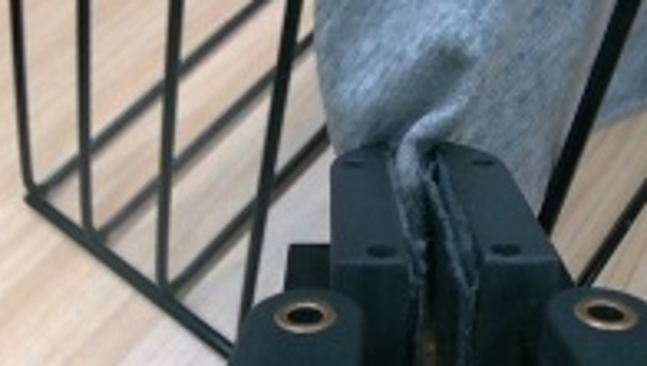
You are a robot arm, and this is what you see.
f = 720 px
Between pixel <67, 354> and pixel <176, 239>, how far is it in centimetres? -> 4.5 centimetres.
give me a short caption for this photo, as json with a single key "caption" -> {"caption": "a dark gripper pinching grey fabric beside black wire bars"}
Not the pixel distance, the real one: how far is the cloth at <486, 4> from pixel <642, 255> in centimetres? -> 11.8 centimetres.
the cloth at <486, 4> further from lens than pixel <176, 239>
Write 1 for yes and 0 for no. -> 0
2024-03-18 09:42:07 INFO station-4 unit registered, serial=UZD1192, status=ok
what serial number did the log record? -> the log recorded the serial number UZD1192.
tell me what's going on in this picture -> a dark gripper is pinching a fold of grey-blue fabric between its two jaws. around it are thin black bars that look like a wire basket or rack, and underneath is a light wood-look surface.
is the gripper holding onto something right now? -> yes, it has some fabric pinched between its jaws.
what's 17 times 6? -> it's 102
